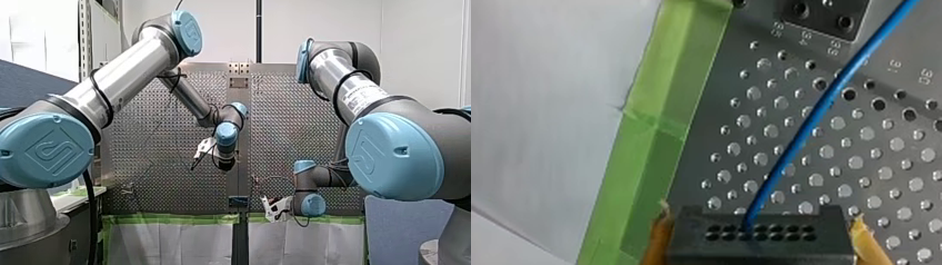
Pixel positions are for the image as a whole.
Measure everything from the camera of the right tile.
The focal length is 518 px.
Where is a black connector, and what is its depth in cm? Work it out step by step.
Position in the image: (761, 241)
Edge pixels: (668, 248), (853, 248)
Apparent span = 853 − 668 = 185 px
Real span ≈ 4.1 cm
Depth = focal length × real span / apparent span = 518 × 4.1 / 185 = 11.5 cm
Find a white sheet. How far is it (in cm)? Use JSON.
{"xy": [495, 115], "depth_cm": 39.8}
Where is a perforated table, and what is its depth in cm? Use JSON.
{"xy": [922, 228], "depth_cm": 32.9}
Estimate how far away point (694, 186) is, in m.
0.361
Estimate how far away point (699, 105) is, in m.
0.358
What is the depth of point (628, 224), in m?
0.373
